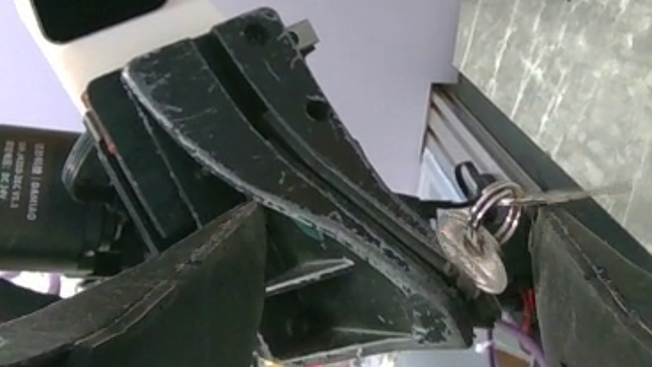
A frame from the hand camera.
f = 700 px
Does the held key located at (470,249) appear on the left or right relative to the tool tip? Tell me briefly. -> To grasp the held key located at (470,249), the jaws have to slide right.
